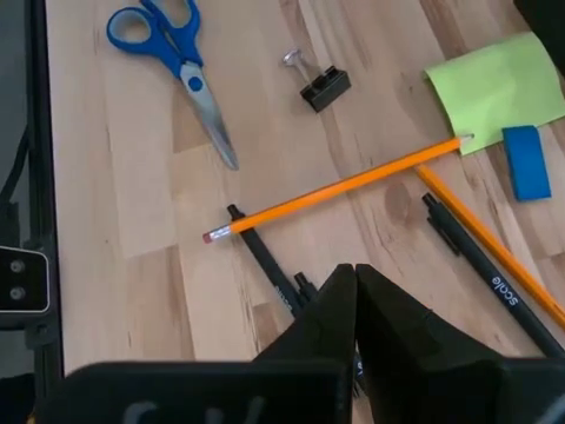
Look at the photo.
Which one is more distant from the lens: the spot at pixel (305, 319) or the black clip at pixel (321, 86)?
The black clip at pixel (321, 86)
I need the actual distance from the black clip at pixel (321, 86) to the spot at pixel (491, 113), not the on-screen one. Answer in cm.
11.7 cm
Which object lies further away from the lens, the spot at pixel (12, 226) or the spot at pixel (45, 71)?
The spot at pixel (45, 71)
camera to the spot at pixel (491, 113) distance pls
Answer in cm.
23.4 cm
